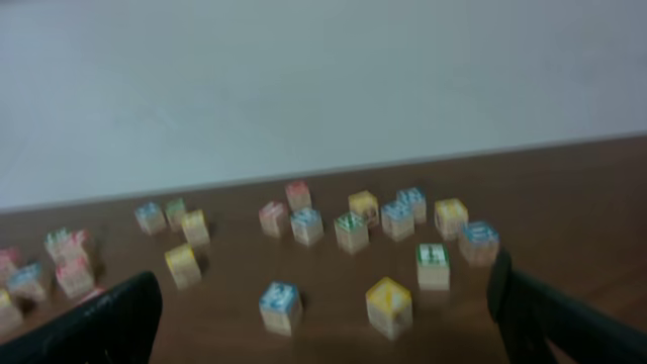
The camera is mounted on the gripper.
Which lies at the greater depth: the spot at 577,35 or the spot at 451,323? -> The spot at 577,35.
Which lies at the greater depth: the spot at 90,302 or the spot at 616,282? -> The spot at 616,282.
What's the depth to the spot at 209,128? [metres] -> About 0.584 m.
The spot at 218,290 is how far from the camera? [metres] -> About 0.379 m.
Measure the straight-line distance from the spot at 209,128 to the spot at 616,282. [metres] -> About 0.584 m.
